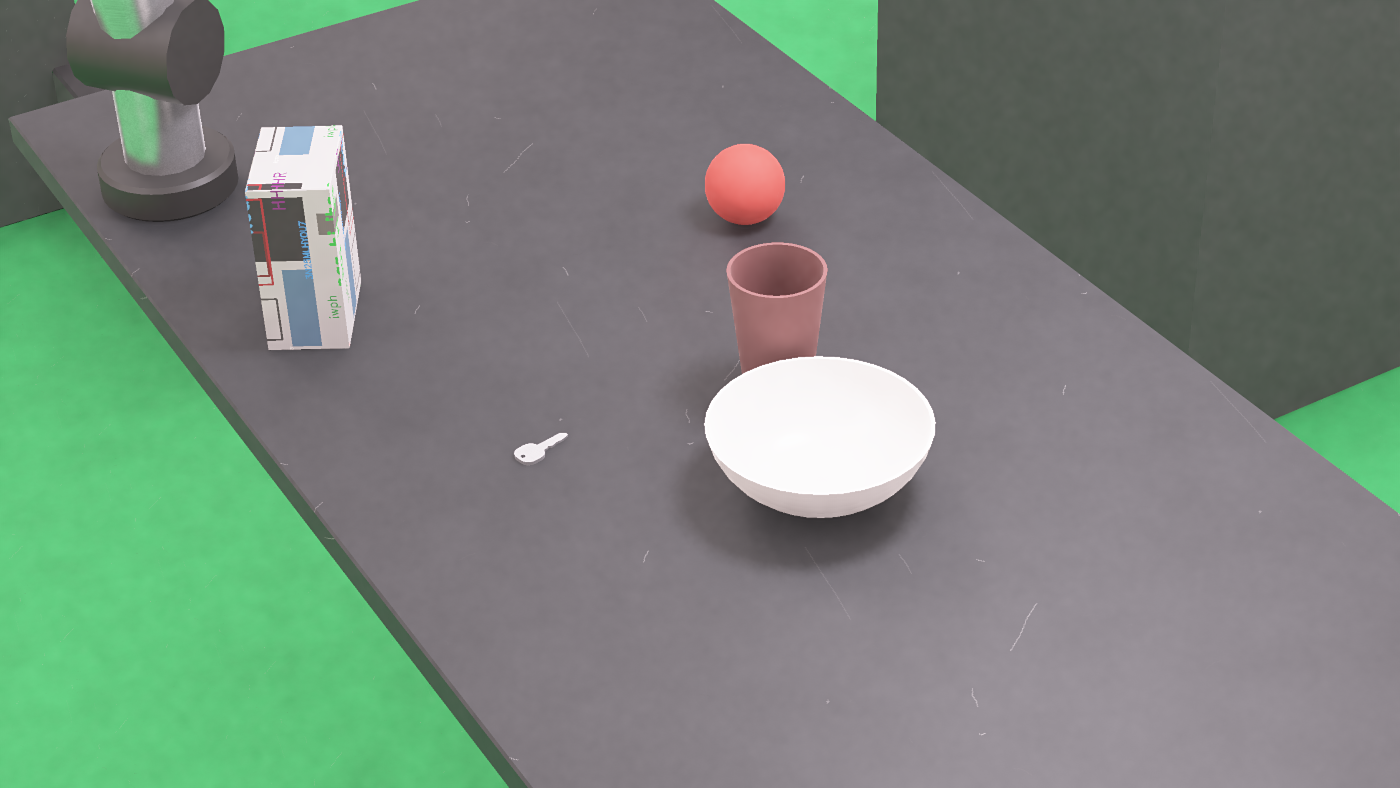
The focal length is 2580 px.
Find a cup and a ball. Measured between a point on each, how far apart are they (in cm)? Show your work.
Cup: at (776, 302), depth ~ 199.2 cm
Ball: at (744, 184), depth ~ 223.3 cm
Gap in the image plane ~ 11.3 cm
Depth gap = 223.3 - 199.2 = 24.1 cm
Total distance = sqrt(gap in the image plane**2 + depth gap**2) = sqrt(11.3**2 + 24.1**2) = 26.6 cm
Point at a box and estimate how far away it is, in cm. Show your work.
Pixel: (304, 237)
Edge pixels: (289, 127), (316, 348)
Span in the image = sqrt((316 - 289)**2 + (348 - 127)**2) = 223 px
Actual span ~ 18.3 cm
Distance = focal length * actual span / span in the image = 2580 * 18.3 / 223 = 211.7 cm
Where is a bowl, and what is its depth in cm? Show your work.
Pixel: (819, 434)
Edge pixels: (707, 437), (933, 437)
Span in the image = 933 - 707 = 226 px
Actual span ~ 17.1 cm
Distance = focal length * actual span / span in the image = 2580 * 17.1 / 226 = 195.2 cm
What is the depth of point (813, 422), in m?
2.02
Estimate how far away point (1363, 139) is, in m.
3.04
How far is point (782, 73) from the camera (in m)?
2.50
